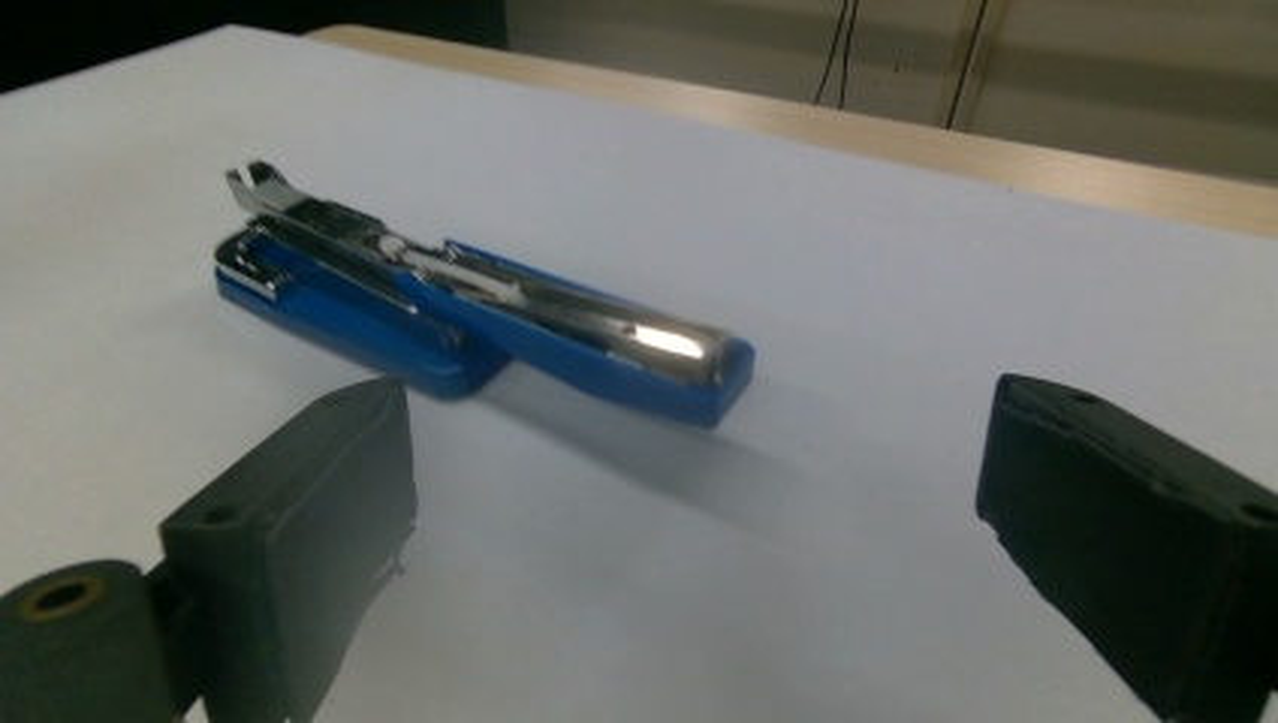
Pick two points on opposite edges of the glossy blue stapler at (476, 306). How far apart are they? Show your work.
Actual size ≈ 4.6 cm
Opposite edges: (444, 396), (495, 257)
Size in pixels = √((495 - 444)² + (396 - 257)²) = 148 px
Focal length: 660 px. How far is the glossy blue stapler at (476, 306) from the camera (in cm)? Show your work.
Depth = focal length × actual size / size in pixels = 660 × 4.6 / 148 = 20.5 cm
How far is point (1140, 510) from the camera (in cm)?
7.0
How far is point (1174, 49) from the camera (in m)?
1.085
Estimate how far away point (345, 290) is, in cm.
22.7
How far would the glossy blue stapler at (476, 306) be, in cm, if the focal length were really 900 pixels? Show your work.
Depth = focal length × actual size / size in pixels = 900 × 4.6 / 148 = 28.0 cm
